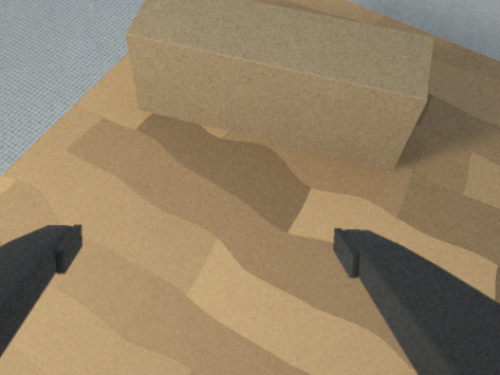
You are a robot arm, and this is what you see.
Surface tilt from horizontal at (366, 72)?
0°

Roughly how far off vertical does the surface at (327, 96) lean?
0°

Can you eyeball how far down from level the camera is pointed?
58°

